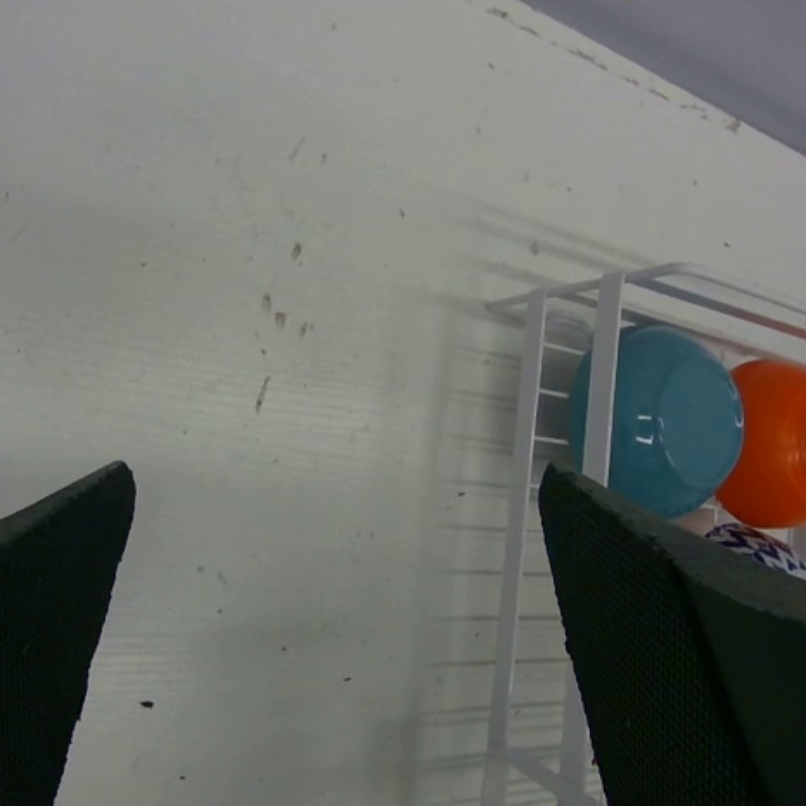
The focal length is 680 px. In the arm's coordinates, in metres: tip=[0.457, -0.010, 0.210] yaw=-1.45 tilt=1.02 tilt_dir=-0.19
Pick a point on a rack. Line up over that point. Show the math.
Rack: at (606, 322)
Where the gripper would land: (161, 485)
Gap right in the image: about 0.183 m
Gap up in the image: about 0.077 m
Image right, in the arm's axes = (cos(yaw), sin(yaw)) = (cos(-1.45), sin(-1.45)) = (0.121, -0.993)
Image up, in the arm's axes = (-sin(yaw), cos(yaw)) = (0.993, 0.121)
Move = gap right * image right + gap up * image up = 0.183 * (0.121, -0.993) + 0.077 * (0.993, 0.121) = (0.099, -0.172) m
New position = tip + move = (0.457, -0.010) + (0.099, -0.172) = (0.556, -0.182) m
Length of the move = sqrt(0.099^2 + (-0.172)^2) = 0.198 m
Lined up already (within 0.02 m)? 0.198 >= 0.02, so no
